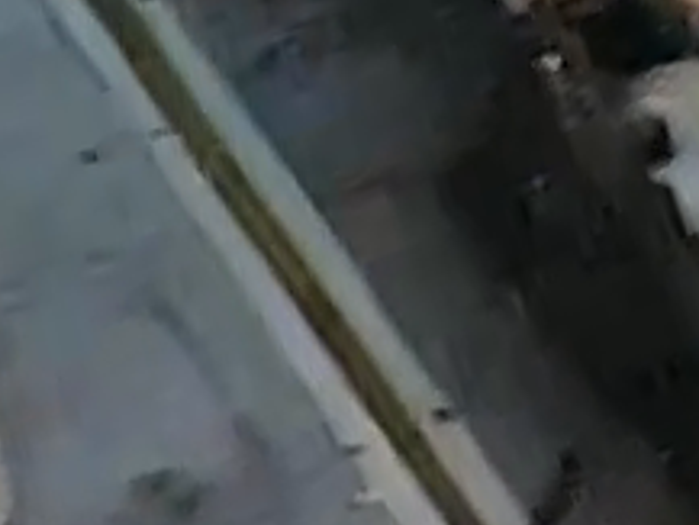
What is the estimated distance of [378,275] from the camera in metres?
0.68

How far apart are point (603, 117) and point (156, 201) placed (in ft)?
0.54

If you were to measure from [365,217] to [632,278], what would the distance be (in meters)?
0.11

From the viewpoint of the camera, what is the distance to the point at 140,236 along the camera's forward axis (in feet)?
2.16

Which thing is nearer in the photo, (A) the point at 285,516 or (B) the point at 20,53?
(A) the point at 285,516

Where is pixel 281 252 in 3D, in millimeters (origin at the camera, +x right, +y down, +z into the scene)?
(-25, -4, 687)

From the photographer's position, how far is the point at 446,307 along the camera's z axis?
669 millimetres

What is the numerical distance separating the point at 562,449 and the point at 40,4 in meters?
0.28

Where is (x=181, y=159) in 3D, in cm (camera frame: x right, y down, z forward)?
(-6.3, -3.9, 68.9)

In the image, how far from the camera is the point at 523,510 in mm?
630

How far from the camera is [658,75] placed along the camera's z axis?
61.9cm

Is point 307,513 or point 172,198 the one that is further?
point 172,198

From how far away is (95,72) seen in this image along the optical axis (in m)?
0.71

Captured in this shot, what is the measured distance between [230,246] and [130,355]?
60 millimetres

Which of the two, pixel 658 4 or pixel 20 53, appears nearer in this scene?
pixel 658 4

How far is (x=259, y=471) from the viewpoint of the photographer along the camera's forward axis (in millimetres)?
615

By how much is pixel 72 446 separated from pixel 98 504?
2.3 centimetres

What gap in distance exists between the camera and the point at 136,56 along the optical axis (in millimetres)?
723

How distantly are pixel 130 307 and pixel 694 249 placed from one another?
7.61 inches

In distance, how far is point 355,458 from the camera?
2.038 ft

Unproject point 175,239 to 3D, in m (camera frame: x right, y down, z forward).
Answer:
(-0.063, -0.008, 0.661)
